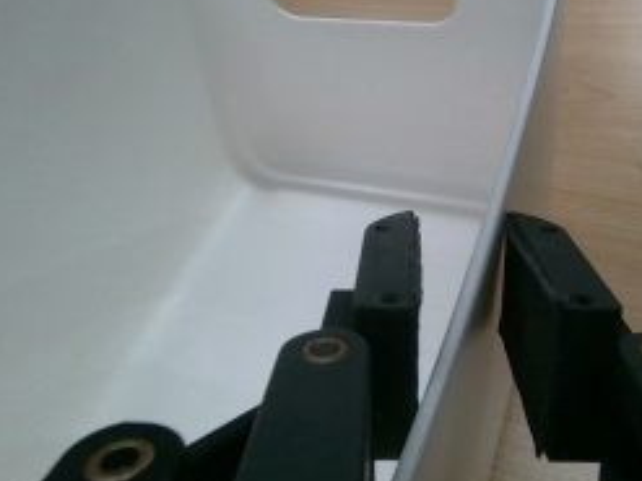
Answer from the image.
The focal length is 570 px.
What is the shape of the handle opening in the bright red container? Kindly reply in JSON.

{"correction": "The container is white, not bright red.", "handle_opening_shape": "elongated with rounded corners"}

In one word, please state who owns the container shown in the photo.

Unknown

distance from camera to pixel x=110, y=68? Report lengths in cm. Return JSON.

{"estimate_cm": 24.0}

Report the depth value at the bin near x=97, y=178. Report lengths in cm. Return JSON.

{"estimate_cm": 24.5}

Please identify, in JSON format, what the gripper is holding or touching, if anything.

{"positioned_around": "side wall of the white container", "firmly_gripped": false, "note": "One finger is inside the container and the other is outside, with the wall between them; the outer finger appears to be at or very near the wall, but contact cannot be confirmed."}

